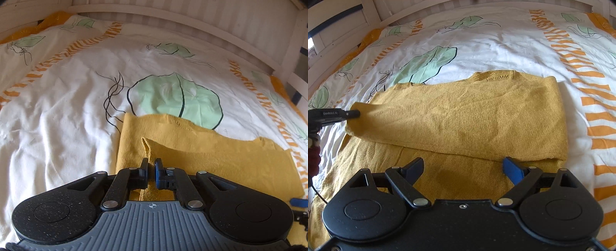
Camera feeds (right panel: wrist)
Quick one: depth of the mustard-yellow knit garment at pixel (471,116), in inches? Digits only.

7.4

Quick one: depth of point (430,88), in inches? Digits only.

10.4

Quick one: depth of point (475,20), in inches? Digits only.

24.3

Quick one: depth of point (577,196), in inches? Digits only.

1.9

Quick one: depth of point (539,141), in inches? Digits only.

5.4

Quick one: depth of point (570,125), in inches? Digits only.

5.7

